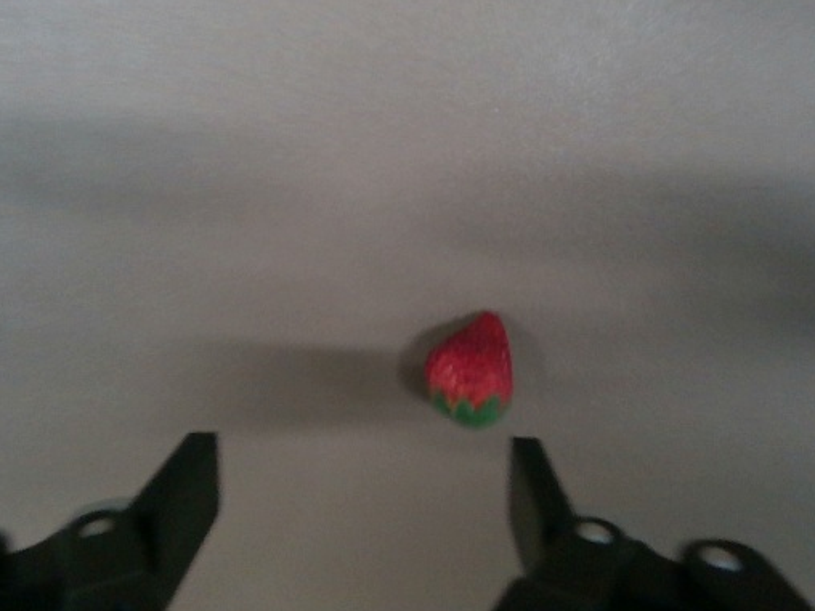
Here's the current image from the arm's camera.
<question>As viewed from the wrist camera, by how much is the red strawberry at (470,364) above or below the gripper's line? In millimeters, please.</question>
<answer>19 mm up</answer>
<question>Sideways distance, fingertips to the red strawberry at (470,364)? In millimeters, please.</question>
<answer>33 mm right</answer>
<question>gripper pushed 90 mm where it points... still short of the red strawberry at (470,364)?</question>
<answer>no</answer>
